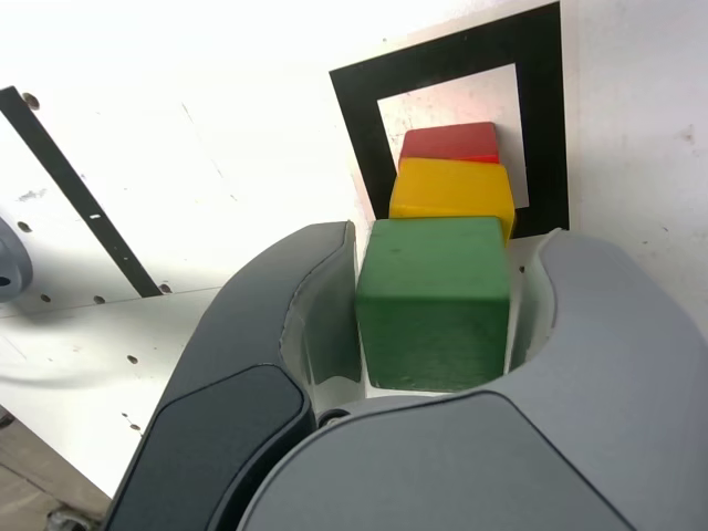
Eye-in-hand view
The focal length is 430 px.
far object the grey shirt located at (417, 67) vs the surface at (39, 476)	No grey shirt in this image
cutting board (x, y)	Not in view
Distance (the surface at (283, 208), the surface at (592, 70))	6.4 in
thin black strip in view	Yes
